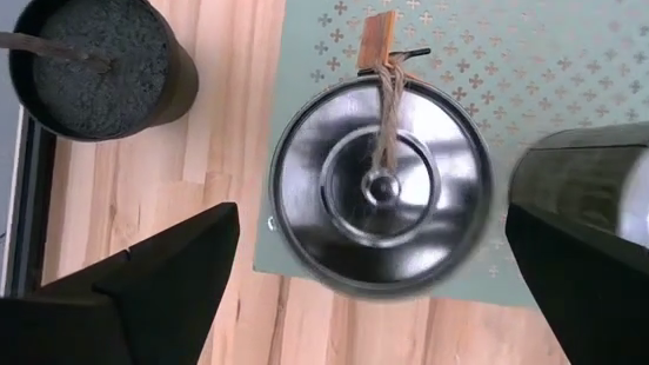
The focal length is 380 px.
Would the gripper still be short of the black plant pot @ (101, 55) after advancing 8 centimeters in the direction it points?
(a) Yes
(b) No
(a) Yes
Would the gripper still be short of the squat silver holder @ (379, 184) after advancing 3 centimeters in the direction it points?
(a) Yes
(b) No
(b) No
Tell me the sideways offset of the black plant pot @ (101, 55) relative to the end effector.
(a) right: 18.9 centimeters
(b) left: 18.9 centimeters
(b) left: 18.9 centimeters
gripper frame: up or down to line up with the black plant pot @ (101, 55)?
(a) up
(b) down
(a) up
